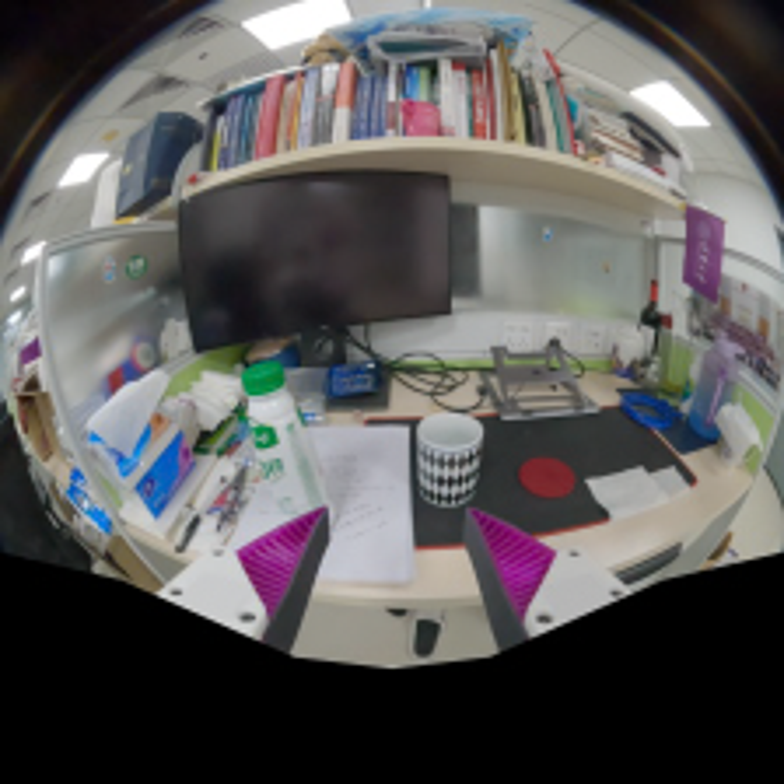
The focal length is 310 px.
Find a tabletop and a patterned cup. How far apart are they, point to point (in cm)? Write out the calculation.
Tabletop: at (491, 558), depth ≈ 9.6 cm
Patterned cup: at (449, 460), depth ≈ 33.0 cm
Gap in the image plane ≈ 3.0 cm
Depth gap = 33.0 - 9.6 = 23.4 cm
Distance = √(gap in the image plane² + depth gap²) = √(3.0² + 23.4²) = 23.6 cm
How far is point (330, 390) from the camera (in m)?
0.639
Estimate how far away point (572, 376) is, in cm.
59.8
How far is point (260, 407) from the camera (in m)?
0.255
